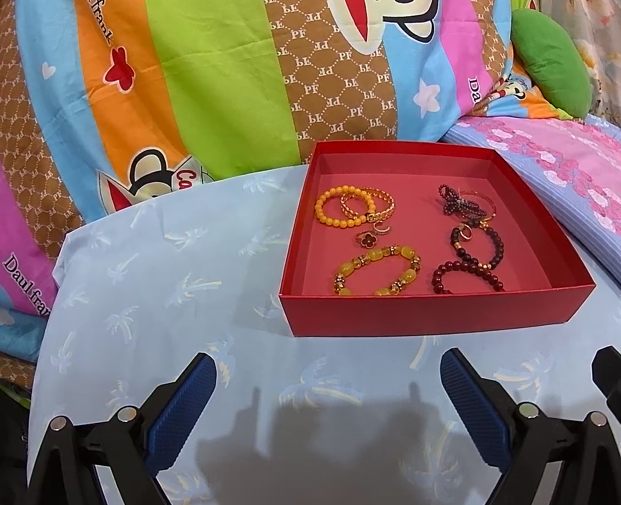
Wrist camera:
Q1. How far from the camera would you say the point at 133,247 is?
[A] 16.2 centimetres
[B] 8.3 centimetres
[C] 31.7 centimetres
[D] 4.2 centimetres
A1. [C]

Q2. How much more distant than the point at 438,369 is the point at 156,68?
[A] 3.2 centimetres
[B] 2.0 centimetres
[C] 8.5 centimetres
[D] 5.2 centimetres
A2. [C]

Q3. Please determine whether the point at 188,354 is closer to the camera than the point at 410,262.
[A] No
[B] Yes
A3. [B]

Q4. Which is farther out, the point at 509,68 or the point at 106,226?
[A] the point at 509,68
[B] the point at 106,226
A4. [A]

